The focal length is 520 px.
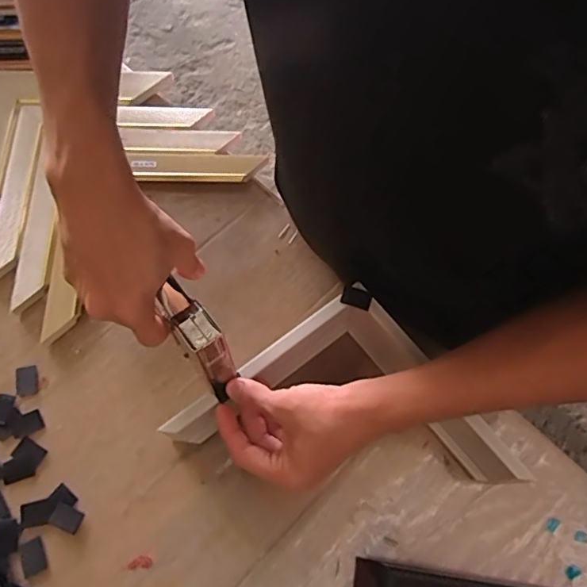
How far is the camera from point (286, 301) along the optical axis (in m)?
0.503

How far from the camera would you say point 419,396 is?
340 mm

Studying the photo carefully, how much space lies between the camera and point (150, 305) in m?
0.348

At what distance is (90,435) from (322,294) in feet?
0.802

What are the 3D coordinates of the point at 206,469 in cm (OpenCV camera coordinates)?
(-7.4, 14.9, 43.7)

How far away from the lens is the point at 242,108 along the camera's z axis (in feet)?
5.279

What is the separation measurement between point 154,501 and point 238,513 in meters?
0.070

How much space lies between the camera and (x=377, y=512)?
43.0cm

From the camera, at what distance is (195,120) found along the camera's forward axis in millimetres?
557

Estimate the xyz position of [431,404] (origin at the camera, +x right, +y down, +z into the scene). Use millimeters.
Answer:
(89, 72, 338)

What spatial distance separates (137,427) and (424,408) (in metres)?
0.249

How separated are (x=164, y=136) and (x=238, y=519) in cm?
38.1

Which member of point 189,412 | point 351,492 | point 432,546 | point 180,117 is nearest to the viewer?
point 189,412

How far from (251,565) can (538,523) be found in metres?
0.252

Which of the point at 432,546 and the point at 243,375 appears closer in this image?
the point at 243,375

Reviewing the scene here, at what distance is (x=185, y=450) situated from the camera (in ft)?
1.439

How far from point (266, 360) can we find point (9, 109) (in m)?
0.401

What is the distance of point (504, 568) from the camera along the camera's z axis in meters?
0.461

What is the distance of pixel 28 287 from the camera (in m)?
0.471

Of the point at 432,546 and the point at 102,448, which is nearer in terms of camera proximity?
the point at 102,448

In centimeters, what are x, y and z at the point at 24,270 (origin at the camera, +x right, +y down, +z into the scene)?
(-25.1, -2.1, 47.6)

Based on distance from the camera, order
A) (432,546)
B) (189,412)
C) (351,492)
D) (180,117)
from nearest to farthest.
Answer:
(189,412)
(351,492)
(432,546)
(180,117)

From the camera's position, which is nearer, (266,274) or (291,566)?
(291,566)
